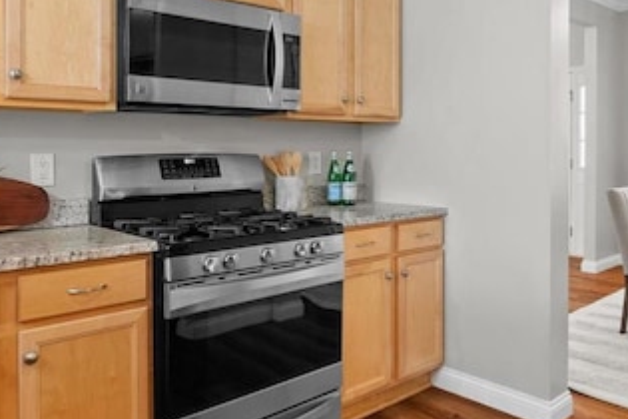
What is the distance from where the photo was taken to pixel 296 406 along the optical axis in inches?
96.7

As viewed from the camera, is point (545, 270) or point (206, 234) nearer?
point (206, 234)

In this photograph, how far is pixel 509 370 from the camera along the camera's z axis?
9.30 ft

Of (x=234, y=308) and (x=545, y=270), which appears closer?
(x=234, y=308)

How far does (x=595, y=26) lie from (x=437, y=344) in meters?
3.97

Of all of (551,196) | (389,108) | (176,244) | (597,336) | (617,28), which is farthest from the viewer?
(617,28)

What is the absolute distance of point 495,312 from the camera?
2874 millimetres

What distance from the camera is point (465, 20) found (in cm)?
287

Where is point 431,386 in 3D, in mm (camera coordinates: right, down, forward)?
(612, 895, 3167)

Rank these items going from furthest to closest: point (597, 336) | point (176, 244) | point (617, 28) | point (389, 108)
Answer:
point (617, 28) > point (597, 336) > point (389, 108) > point (176, 244)

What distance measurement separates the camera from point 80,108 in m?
2.27

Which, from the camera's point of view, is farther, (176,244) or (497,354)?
(497,354)

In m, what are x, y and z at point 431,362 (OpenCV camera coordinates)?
(0.59, 0.75, 3.04)

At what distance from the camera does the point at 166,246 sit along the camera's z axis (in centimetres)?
206

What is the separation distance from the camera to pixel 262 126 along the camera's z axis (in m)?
3.09

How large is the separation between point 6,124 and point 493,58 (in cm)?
203

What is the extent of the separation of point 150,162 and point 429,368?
163 centimetres

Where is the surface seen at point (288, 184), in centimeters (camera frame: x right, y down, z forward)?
(-11, -13, 301)

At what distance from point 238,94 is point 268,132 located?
23.1 inches

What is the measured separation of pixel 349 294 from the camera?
2666 millimetres

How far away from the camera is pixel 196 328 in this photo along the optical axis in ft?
7.02

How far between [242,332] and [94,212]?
0.79 m

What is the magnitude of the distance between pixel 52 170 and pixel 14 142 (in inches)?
6.4
